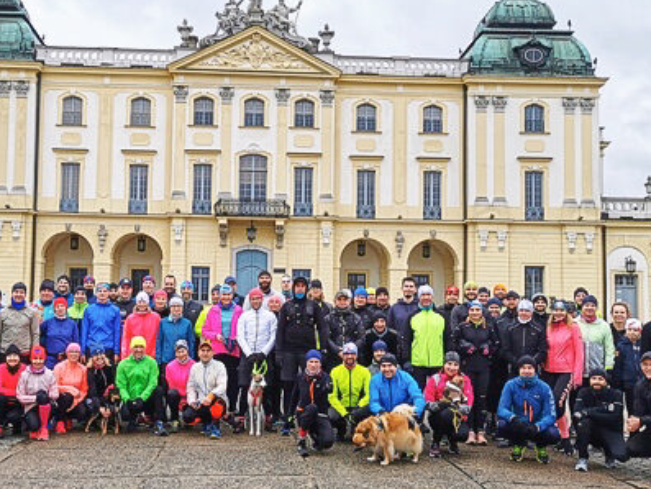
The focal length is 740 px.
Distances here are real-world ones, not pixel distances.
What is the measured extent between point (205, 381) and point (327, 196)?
75.3 feet

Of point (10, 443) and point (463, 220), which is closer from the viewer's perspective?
point (10, 443)

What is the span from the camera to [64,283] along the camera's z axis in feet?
32.9

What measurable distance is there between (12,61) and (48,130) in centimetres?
314

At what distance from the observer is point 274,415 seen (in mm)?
9416

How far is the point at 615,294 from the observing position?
33.0 metres

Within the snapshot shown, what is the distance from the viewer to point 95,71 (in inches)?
1207

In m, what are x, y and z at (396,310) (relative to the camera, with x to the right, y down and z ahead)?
(0.87, 0.83, 9.26)

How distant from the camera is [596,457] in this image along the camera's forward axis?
8.21 metres

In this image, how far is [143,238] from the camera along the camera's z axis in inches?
1248

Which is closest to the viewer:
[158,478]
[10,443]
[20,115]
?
[158,478]

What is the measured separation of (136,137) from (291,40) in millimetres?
7802

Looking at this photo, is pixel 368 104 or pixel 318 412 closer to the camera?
pixel 318 412

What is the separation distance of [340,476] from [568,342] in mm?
3279

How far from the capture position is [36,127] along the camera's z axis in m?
30.3

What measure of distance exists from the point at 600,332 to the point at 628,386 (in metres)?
0.67

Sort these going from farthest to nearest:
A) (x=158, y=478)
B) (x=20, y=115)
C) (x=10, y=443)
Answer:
(x=20, y=115) → (x=10, y=443) → (x=158, y=478)

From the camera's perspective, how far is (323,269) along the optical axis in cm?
3098

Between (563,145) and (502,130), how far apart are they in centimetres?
266

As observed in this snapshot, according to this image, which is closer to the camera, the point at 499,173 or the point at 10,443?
the point at 10,443

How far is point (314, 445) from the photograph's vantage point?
789 centimetres

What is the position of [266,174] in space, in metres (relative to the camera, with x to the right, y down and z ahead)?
(-2.52, -2.96, 31.28)

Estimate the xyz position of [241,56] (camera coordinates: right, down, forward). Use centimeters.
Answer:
(-357, -799, 3132)
